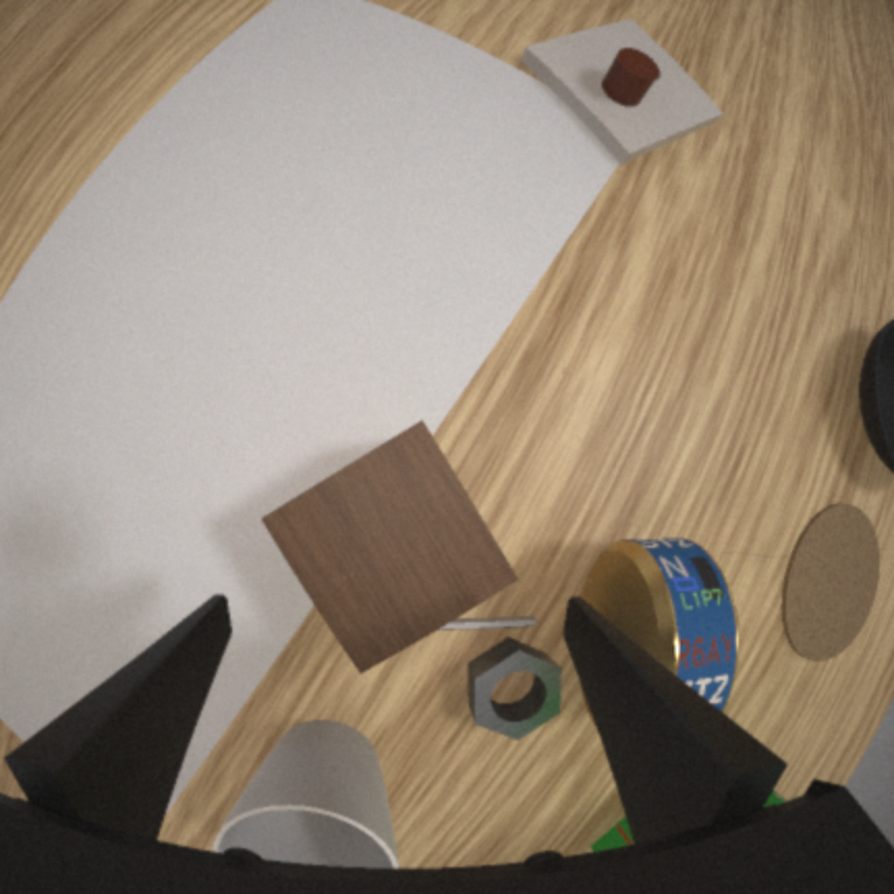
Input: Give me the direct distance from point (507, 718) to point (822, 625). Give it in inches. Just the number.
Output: 8
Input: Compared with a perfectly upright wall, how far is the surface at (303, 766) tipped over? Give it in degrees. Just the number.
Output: 5
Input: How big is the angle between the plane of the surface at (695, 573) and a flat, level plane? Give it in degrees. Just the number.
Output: 52
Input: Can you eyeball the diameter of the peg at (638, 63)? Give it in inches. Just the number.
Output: 1
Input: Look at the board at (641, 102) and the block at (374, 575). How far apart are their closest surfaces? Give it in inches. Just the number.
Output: 7
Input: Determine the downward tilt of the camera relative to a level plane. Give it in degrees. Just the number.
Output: 82
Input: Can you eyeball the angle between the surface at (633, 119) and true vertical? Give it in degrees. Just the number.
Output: 90
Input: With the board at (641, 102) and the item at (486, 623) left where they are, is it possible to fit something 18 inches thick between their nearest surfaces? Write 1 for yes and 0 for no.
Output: 0
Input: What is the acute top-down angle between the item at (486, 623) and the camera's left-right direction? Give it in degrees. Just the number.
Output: 0
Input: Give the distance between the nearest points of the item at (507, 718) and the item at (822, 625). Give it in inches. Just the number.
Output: 6
